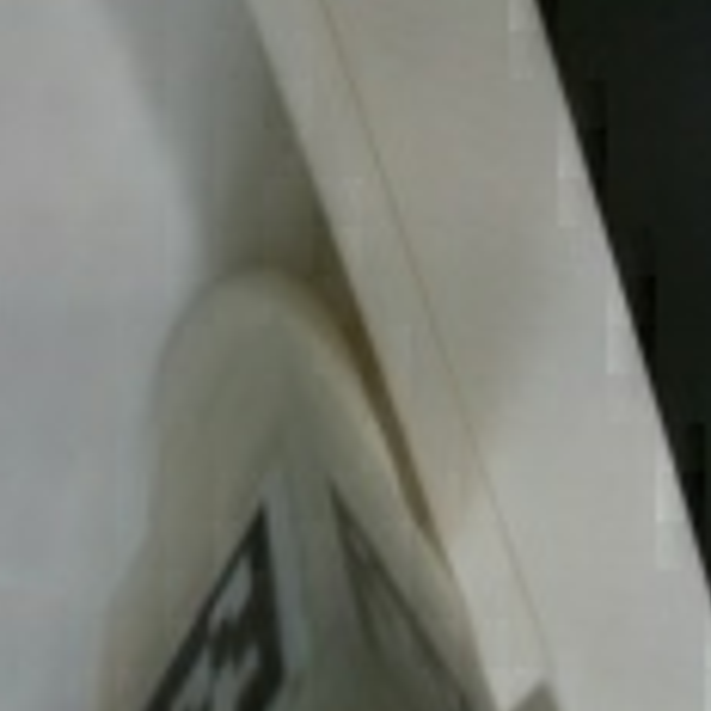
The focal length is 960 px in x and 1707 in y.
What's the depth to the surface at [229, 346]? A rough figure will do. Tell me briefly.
The camera is 12cm from the surface at [229, 346].
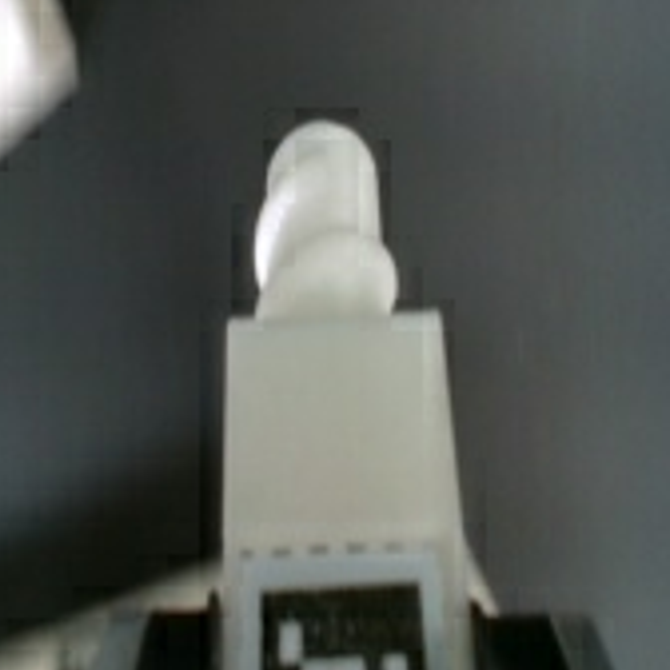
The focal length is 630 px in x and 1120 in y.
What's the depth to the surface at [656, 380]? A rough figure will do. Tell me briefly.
The camera is 19cm from the surface at [656, 380].
